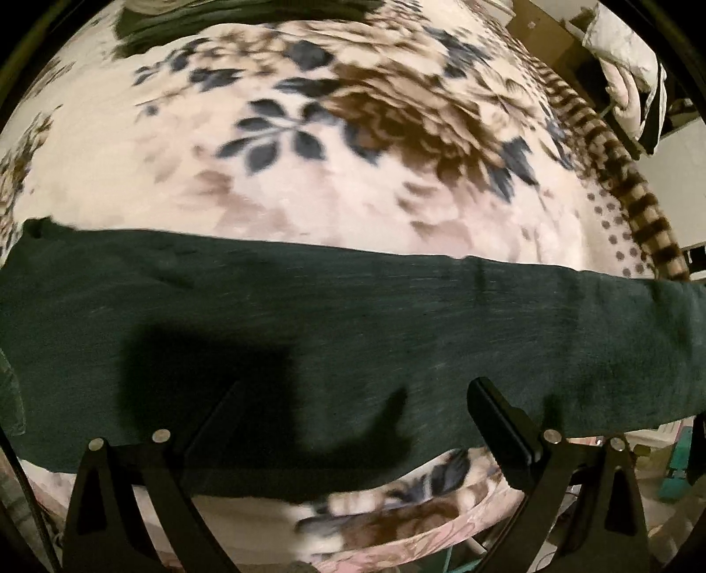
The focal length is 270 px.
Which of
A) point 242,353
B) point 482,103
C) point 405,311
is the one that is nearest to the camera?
point 242,353

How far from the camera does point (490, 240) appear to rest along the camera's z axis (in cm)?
19.1

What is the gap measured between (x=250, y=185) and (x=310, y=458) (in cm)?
17.7

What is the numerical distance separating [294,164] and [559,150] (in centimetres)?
32.8

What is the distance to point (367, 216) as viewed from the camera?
0.172m

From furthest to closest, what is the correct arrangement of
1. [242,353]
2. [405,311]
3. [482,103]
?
1. [482,103]
2. [405,311]
3. [242,353]

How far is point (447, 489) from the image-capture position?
174 millimetres

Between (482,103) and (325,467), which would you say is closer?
(325,467)

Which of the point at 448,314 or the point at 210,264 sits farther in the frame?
the point at 448,314

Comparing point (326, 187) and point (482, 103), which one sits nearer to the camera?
point (326, 187)

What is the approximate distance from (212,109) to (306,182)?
10.8 cm

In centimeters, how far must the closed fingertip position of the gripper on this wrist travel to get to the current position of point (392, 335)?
3.8

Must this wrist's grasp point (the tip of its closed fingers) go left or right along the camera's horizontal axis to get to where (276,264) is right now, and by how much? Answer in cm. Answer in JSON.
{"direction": "left", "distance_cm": 4.5}

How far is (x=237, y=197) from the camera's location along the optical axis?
0.154 meters

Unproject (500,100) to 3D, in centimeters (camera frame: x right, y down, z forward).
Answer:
(17.3, -24.0, 22.3)

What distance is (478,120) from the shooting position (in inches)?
8.20

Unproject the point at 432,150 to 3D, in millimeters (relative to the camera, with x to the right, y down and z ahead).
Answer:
(62, -122, 190)

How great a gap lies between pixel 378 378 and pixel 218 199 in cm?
15.3

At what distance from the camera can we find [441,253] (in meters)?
0.180

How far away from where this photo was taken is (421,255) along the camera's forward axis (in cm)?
17.2

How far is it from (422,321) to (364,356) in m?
0.043

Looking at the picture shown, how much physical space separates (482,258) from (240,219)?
0.171 m

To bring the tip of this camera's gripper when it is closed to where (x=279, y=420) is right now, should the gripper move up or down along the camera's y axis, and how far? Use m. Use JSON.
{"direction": "down", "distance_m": 0.034}

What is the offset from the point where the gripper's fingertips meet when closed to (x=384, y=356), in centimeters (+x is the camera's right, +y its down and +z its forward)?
(1.7, 0.0, 2.6)

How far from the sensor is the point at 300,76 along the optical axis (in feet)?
0.565

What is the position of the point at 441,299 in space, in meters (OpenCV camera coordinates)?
(0.055, 0.000, 0.169)

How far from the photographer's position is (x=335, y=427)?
0.480ft
